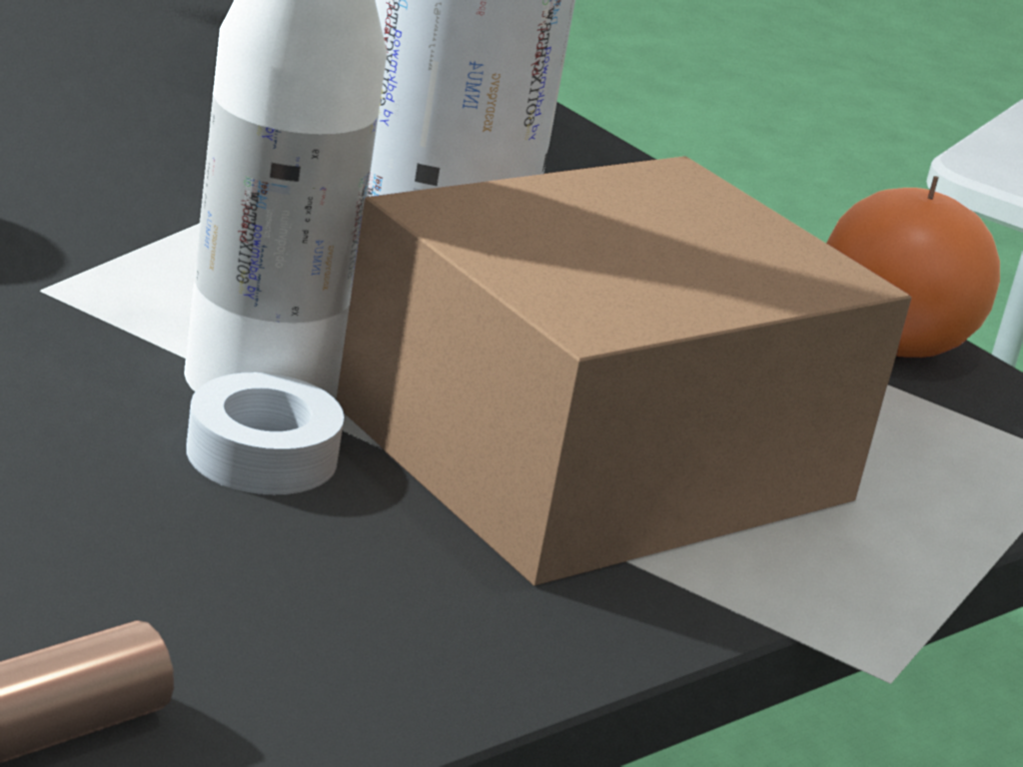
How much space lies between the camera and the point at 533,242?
0.770 metres

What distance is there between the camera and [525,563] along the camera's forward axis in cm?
73.7

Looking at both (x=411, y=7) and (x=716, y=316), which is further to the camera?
(x=411, y=7)

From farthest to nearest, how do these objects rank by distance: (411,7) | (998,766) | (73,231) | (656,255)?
(998,766) → (73,231) → (411,7) → (656,255)

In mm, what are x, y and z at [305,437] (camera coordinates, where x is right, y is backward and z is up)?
(-73, -762, -19)

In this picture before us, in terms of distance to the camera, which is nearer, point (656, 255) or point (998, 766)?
point (656, 255)

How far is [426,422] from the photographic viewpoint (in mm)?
773

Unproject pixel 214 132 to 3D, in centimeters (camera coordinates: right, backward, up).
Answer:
(-10.7, -77.4, 9.0)

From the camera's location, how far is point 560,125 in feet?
3.708

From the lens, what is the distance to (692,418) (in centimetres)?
74.2

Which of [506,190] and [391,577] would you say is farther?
[506,190]

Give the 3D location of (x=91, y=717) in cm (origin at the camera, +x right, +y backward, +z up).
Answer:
(-12.0, -61.5, -9.5)

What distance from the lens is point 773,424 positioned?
771 millimetres

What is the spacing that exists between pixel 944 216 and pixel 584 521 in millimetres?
266

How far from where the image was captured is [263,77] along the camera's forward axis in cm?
74.8

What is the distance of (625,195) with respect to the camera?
0.823m

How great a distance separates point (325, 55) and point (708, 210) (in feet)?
0.548

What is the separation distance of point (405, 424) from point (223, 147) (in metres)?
0.119

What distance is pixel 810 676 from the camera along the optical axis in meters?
0.752

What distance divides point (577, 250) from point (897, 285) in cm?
19.3

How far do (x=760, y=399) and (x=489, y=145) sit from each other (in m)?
0.189

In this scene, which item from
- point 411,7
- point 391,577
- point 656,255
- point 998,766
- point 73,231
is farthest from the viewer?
point 998,766

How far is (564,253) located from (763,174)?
236.7cm
